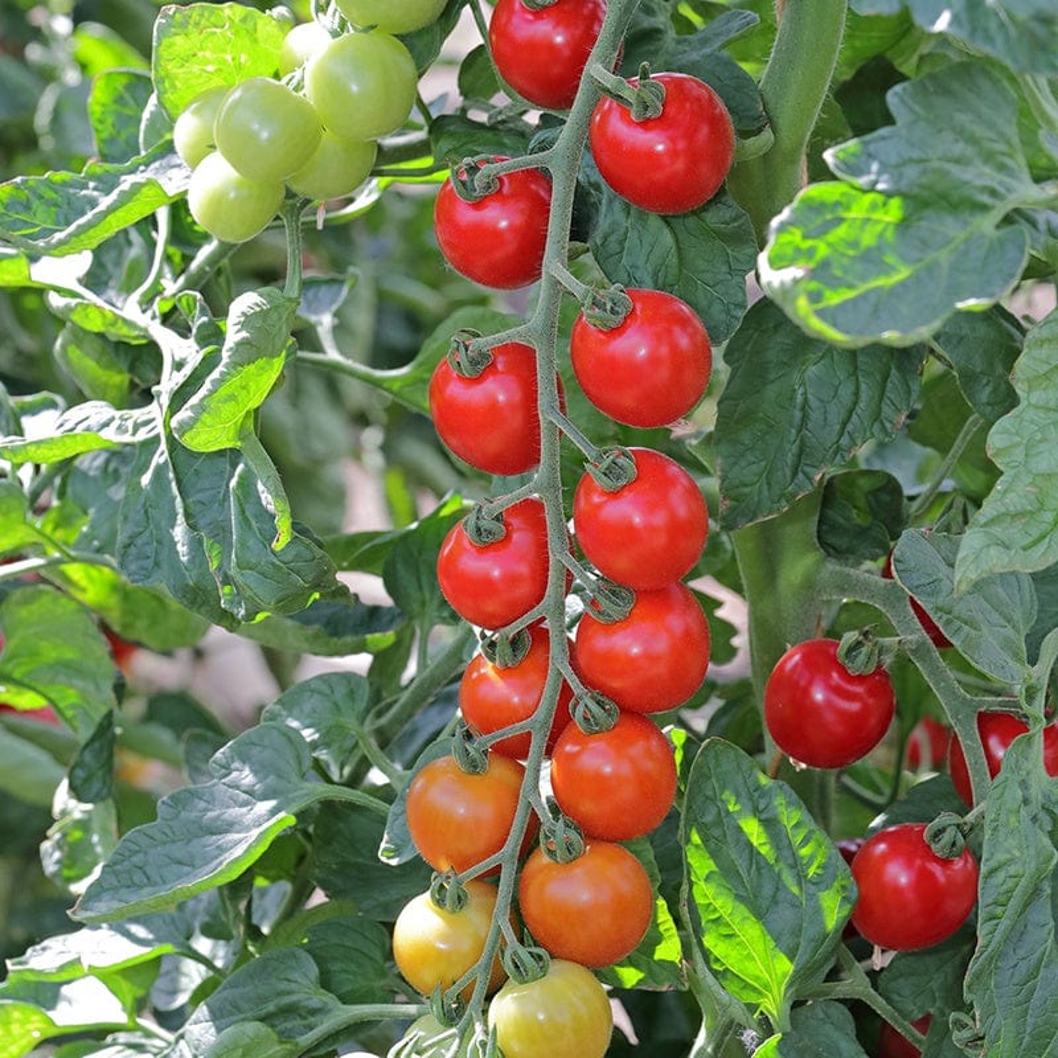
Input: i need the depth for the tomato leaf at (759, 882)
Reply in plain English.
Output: It's about 0.521 m away.
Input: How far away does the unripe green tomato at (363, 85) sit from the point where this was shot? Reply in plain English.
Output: Roughly 0.518 m.
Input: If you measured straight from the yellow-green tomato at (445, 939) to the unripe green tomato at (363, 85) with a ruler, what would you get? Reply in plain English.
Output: My estimate is 0.192 m.
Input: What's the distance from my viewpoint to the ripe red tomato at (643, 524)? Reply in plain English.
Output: The depth is 0.478 m.
